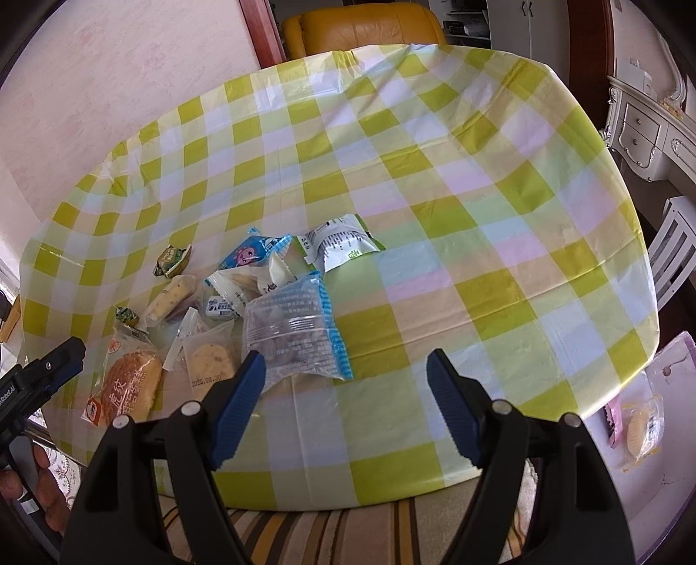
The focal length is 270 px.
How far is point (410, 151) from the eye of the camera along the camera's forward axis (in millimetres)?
327

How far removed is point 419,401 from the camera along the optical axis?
16.4 centimetres

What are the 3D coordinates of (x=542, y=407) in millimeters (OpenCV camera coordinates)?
(137, 85, 137)

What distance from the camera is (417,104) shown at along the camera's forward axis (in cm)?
34.9

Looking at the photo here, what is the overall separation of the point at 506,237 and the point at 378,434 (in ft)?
0.697

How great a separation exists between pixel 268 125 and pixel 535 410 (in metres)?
0.554

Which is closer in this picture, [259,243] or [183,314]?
[259,243]

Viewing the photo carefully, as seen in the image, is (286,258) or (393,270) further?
(286,258)

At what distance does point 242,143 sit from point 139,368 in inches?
16.30

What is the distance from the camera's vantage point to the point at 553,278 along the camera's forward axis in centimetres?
19.1

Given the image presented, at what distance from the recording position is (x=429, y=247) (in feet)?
0.789

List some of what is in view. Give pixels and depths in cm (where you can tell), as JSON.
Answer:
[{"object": "white tray", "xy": [670, 434]}, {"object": "round table", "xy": [435, 217], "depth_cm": 26.2}, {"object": "wrapped pastry", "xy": [640, 430]}, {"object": "white-and-green pouch", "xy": [341, 246], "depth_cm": 23.0}]

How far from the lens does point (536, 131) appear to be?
21.7 centimetres

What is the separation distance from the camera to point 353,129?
381 mm

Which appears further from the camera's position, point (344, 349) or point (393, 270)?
point (393, 270)

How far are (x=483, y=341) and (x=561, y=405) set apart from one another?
0.275 feet

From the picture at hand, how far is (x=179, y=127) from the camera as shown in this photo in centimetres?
40.6

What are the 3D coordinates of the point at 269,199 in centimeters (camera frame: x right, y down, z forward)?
(-10.6, -11.9, 34.4)
